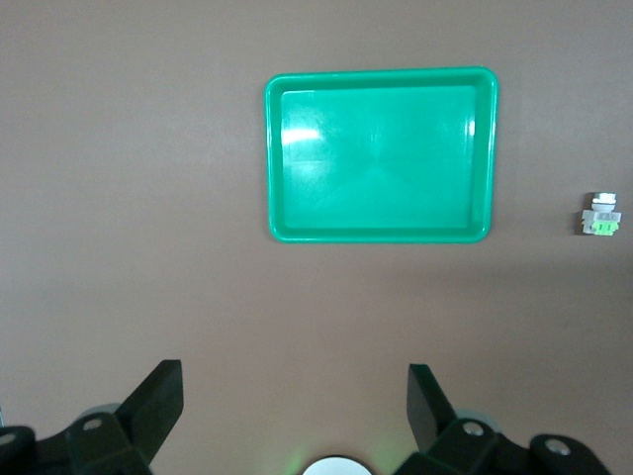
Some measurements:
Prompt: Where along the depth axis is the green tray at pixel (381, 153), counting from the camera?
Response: 59.0 cm from the camera.

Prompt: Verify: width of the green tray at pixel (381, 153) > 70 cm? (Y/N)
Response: N.

